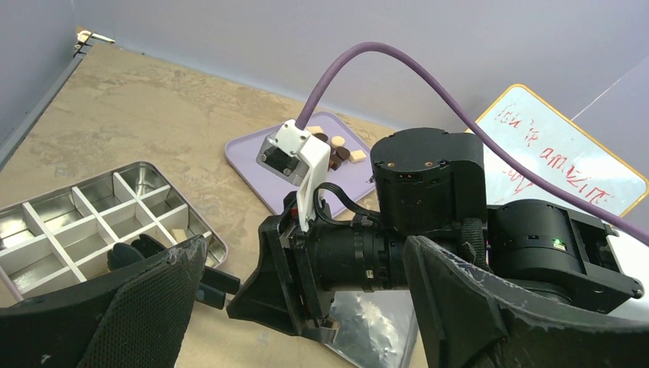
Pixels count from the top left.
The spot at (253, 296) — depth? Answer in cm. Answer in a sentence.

The photo places the spot at (253, 296) at a depth of 28.2 cm.

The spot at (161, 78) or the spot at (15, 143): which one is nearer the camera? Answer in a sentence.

Of the spot at (161, 78) and the spot at (15, 143), nearest the camera position is the spot at (15, 143).

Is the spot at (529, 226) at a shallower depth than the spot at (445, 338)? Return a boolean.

false

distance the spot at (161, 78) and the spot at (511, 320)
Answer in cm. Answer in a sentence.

The 3D distance between the spot at (161, 78) and the spot at (511, 320) comes to 70.2 cm.

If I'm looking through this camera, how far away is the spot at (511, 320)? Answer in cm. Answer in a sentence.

From the viewpoint of this photo, the spot at (511, 320) is 7.3 cm away.

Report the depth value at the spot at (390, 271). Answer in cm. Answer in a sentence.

Along the camera's viewing axis, the spot at (390, 271) is 23.7 cm out.

